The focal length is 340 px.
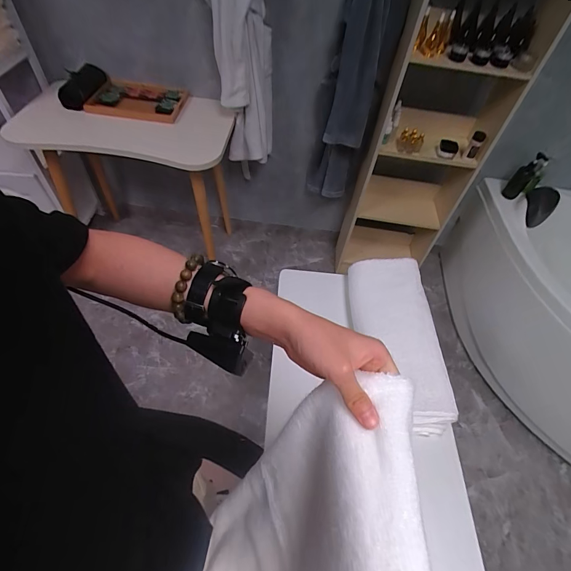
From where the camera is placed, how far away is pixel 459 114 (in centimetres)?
141.2

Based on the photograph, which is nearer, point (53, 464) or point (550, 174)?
point (53, 464)

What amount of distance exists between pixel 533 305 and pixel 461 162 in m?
0.806

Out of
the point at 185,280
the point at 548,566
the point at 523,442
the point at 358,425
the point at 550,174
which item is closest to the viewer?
the point at 358,425

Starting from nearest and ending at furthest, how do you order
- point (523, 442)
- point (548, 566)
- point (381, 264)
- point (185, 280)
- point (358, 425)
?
point (358, 425) → point (185, 280) → point (381, 264) → point (548, 566) → point (523, 442)

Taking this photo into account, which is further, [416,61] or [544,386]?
[544,386]

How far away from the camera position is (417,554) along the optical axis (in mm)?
259

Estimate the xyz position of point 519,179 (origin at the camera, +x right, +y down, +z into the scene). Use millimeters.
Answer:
(1016, -460, 1491)

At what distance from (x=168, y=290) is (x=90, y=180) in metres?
1.673

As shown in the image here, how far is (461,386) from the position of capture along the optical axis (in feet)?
5.256

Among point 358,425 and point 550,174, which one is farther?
point 550,174

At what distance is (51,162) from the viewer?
53.80 inches

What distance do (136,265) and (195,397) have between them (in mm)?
1252

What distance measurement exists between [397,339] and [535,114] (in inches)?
49.43

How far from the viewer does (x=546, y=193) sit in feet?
4.980

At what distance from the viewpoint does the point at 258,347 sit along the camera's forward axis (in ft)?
5.199

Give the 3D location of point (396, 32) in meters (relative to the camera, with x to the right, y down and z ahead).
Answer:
(0.348, -0.791, 1.076)

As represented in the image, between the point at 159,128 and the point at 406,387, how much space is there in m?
1.472

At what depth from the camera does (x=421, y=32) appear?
100.7 centimetres

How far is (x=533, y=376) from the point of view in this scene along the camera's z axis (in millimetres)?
1599

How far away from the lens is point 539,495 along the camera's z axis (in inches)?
53.36

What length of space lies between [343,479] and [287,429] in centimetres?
10.7

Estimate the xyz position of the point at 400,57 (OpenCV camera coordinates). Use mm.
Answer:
(360, -711, 1073)
